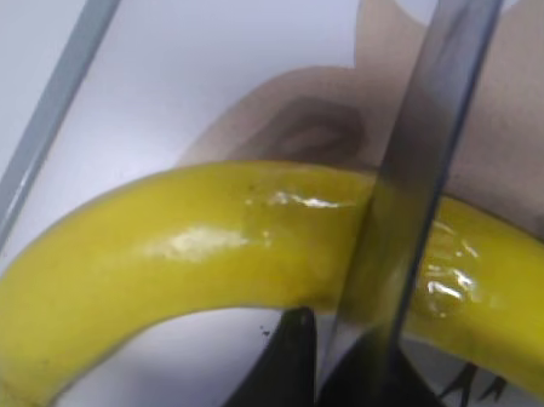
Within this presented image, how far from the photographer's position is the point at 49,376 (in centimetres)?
14.6

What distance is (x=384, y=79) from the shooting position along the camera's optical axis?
0.16 metres

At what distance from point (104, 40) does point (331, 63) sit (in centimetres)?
6.2

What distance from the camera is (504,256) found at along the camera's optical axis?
12.9 centimetres

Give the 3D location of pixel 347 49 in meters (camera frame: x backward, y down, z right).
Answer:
(-0.164, -0.043, 0.021)

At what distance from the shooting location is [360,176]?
140mm

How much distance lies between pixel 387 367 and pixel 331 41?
10.0 cm

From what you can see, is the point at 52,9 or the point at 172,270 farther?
the point at 52,9

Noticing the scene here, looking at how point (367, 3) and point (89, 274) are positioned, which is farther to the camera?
point (367, 3)

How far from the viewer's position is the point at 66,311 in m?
0.14

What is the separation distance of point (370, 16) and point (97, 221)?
9.0 cm

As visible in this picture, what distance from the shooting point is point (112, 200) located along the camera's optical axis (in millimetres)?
139

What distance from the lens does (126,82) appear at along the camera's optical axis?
0.17 metres

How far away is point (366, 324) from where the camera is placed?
103 millimetres

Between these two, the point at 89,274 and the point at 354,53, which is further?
the point at 354,53

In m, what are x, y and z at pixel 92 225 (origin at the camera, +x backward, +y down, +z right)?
(-0.137, 0.005, -0.040)

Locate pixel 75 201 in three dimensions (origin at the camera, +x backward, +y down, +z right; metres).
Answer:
(-0.166, -0.001, -0.053)

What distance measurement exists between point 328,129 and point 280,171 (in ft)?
0.10

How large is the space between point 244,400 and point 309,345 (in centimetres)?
2.0

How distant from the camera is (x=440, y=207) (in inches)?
5.35

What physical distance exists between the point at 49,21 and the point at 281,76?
0.216 ft
